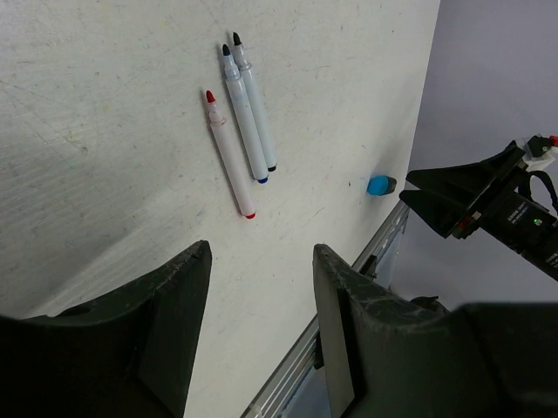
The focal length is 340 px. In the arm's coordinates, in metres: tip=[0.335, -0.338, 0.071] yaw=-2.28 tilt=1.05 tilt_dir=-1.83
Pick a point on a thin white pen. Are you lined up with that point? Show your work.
Thin white pen: at (231, 154)
Going straight down, the gripper lands at: (173, 217)
Error right in the picture: about 0.039 m
Error up in the picture: about 0.024 m
Picture right, in the arm's axes = (cos(yaw), sin(yaw)) = (cos(-2.28), sin(-2.28)) = (-0.651, -0.759)
Picture up, in the arm's axes = (-sin(yaw), cos(yaw)) = (0.759, -0.651)
Move = error right * picture right + error up * picture up = 0.039 * (-0.651, -0.759) + 0.024 * (0.759, -0.651) = (-0.007, -0.045) m
New position = tip + move = (0.335, -0.338) + (-0.007, -0.045) = (0.328, -0.383) m
Distance to move = sqrt((-0.007)^2 + (-0.045)^2) = 0.046 m
Lined up (within 0.02 m)? 0.046 >= 0.02, so no
